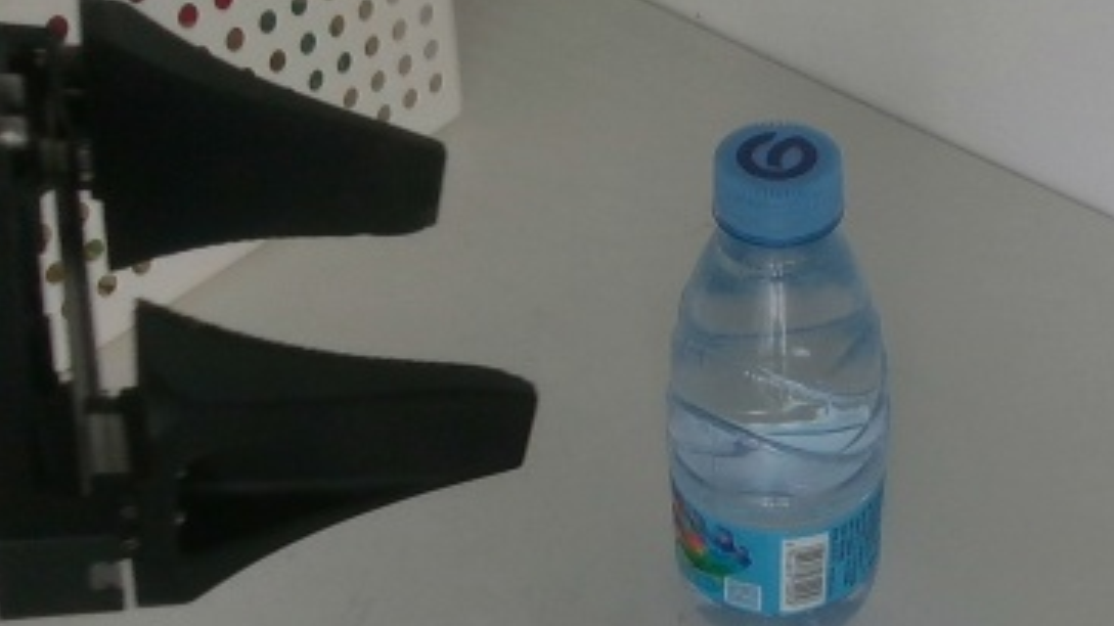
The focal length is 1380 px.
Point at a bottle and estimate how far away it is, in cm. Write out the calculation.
Location: (777, 409)
Endpoints: (670, 383), (885, 383)
Size in the image = 885 - 670 = 215 px
Real size ~ 5.8 cm
Distance from the camera = focal length * real size / size in the image = 1380 * 5.8 / 215 = 37.2 cm
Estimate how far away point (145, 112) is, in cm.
26.9
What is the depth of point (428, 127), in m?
0.627
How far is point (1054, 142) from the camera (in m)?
0.581
